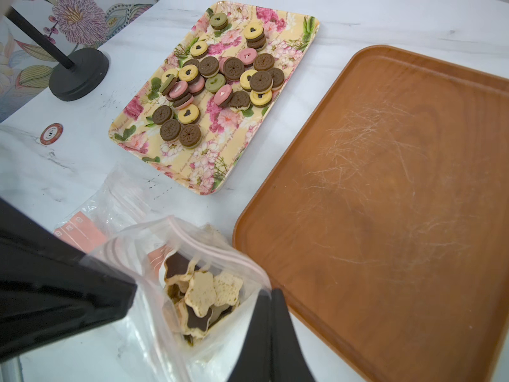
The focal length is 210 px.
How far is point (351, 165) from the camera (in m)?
0.235
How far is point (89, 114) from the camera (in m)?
0.362
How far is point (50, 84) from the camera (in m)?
0.390
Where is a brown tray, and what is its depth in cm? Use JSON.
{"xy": [390, 222], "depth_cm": 20.6}
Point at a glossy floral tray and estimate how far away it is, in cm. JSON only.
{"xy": [199, 167], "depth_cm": 27.4}
